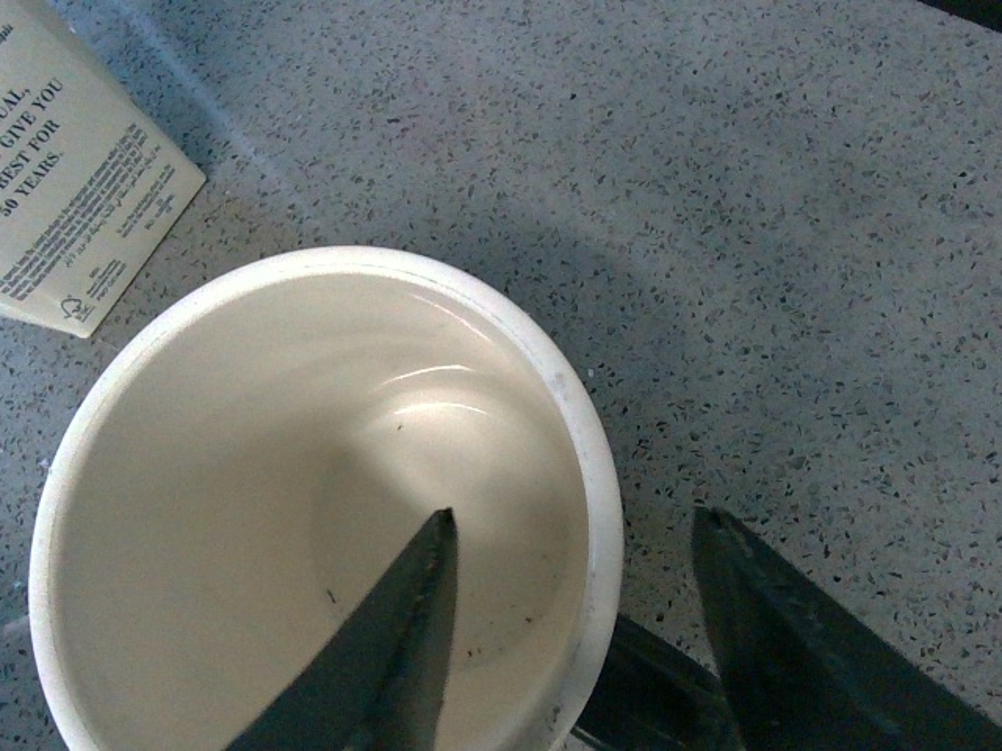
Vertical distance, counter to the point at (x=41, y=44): 2.8 inches
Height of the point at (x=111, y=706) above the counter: 3.1 inches
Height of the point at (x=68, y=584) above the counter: 3.2 inches
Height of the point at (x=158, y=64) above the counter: 0.0 inches
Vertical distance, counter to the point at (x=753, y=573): 3.6 inches
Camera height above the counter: 7.1 inches
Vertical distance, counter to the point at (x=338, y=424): 0.9 inches
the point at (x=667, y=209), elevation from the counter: 0.0 inches
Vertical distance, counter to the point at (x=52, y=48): 2.7 inches
